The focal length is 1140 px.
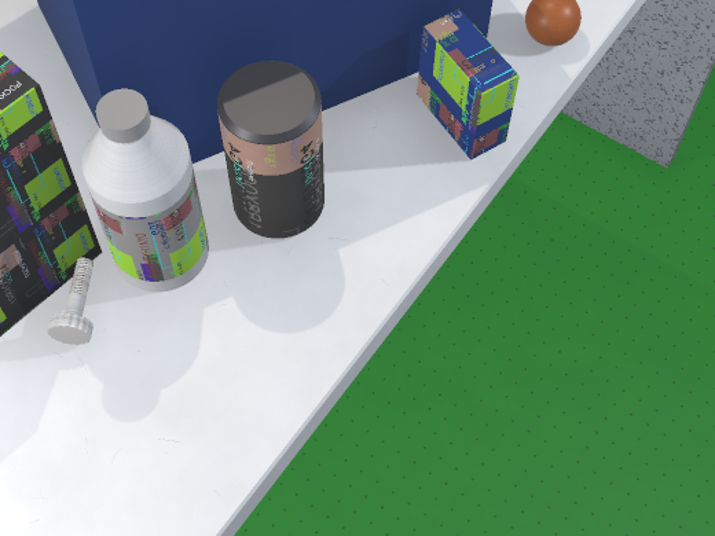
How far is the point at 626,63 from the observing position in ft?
5.231

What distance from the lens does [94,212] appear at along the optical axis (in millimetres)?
815

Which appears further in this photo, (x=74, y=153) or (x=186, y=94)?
(x=74, y=153)

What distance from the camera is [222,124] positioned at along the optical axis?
71.3cm

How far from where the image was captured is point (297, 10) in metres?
0.753

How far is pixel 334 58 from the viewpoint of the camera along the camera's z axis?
81.5 cm

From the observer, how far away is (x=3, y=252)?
2.320ft

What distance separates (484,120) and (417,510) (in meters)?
0.766

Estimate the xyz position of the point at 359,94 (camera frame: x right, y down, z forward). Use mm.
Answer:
(2, -133, 866)

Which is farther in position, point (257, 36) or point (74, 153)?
point (74, 153)

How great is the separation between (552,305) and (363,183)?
0.818 metres

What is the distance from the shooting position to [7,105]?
0.627 metres

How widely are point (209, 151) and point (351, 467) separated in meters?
0.734

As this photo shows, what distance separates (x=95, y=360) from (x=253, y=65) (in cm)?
22.3

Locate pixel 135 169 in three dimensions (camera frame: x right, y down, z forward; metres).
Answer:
(-0.132, -0.059, 0.675)

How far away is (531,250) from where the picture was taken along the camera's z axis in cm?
163.7

